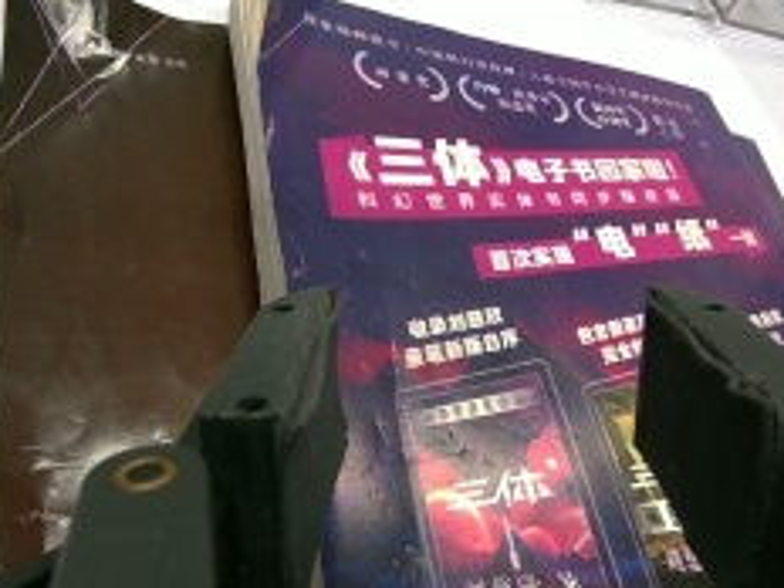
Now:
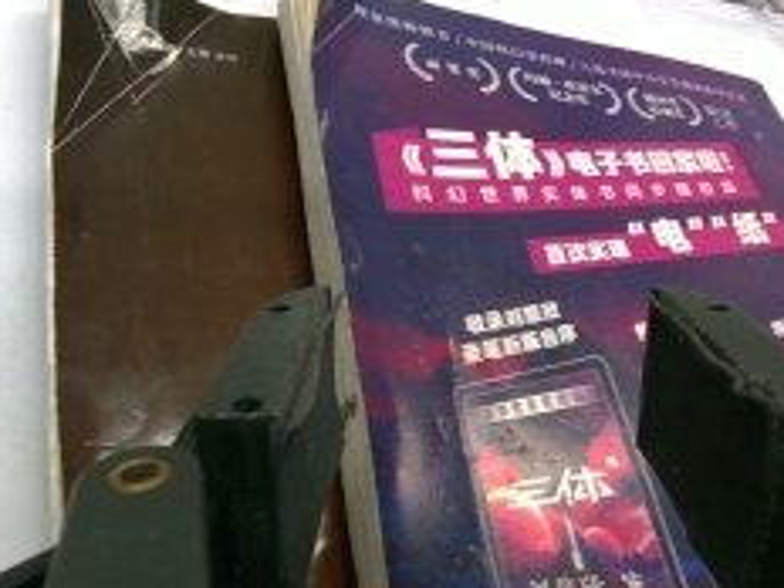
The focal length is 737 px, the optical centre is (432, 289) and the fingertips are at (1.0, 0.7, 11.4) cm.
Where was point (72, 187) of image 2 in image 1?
[14, 192]
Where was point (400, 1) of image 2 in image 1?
[350, 9]
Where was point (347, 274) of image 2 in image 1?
[289, 280]
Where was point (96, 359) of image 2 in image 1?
[35, 365]
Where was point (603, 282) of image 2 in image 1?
[546, 287]
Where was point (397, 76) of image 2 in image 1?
[345, 83]
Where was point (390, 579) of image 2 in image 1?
[326, 581]
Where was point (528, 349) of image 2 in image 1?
[471, 353]
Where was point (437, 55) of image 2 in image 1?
[386, 64]
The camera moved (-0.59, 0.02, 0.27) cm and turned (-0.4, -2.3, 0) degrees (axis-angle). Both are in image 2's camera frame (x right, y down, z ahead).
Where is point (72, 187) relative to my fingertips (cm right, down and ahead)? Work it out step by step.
In image 1: (14, 192)
Lens distortion: small
Corrected for the turn = (14, 192) rotated by (0.4, 2.3, 0) degrees = (52, 189)
Shift in x = 52 − 72 = -20 px
Pixels from centre = 52 − 432 = -380 px
Depth = (focal length × move right − pixels from centre × move ahead) / shift = (737 × (-0.59) − (-380) × 0.27) / (-20) = (-434.83 − (-102.6)) / (-20) = -332.23 / (-20) = 16.6 cm
Right of the camera = (x − centre x) × depth / focal length = (72 − 432) × 16.6 / 737 = -8.1 cm
Down from the camera = (y − centre y) × depth / focal length = (187 − 289) × 16.6 / 737 = -2.3 cm
From the fingertips = (right, down, depth) − fingertips = (-8.1, -2.3, 16.6) − (1.0, 0.7, 11.4) = (-9.1, -3.0, 5.2) cm
Between the fingers? no
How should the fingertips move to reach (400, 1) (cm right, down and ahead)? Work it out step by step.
In image 1: (350, 9)
Lens distortion: small
Corrected for the turn = (350, 9) rotated by (0.4, 2.3, 0) degrees = (380, 4)
Shift in x = 380 − 400 = -20 px
Pixels from centre = 380 − 432 = -52 px
Depth = (focal length × move right − pixels from centre × move ahead) / shift = (737 × (-0.59) − (-52) × 0.27) / (-20) = (-434.83 − (-14.04)) / (-20) = -420.79 / (-20) = 21.0 cm
Right of the camera = (x − centre x) × depth / focal length = (400 − 432) × 21.0 / 737 = -0.9 cm
Down from the camera = (y − centre y) × depth / focal length = (1 − 289) × 21.0 / 737 = -8.2 cm
From the fingertips = (right, down, depth) − fingertips = (-0.9, -8.2, 21.0) − (1.0, 0.7, 11.4) = (-1.9, -8.9, 9.6) cm
Between the fingers? no
